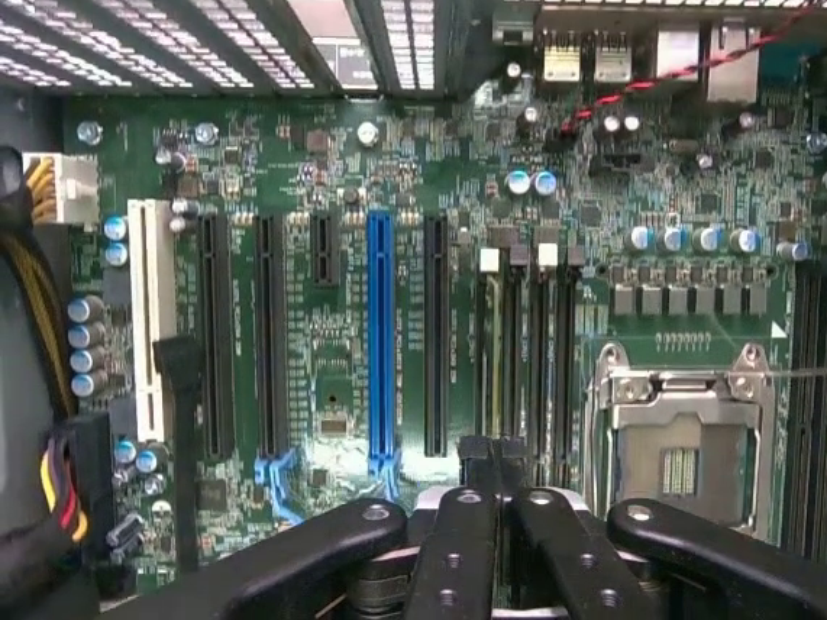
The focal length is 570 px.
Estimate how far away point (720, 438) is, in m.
0.223
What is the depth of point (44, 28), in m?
0.138
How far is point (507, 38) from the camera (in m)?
0.186
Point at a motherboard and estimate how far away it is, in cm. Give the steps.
Position in the image: (397, 280)
Edges: (75, 346), (792, 308)
Size in pixels = √((792 - 75)² + (346 - 308)²) = 718 px
Real size ≈ 27.1 cm
Depth = focal length · real size / size in pixels = 570 · 27.1 / 718 = 21.5 cm
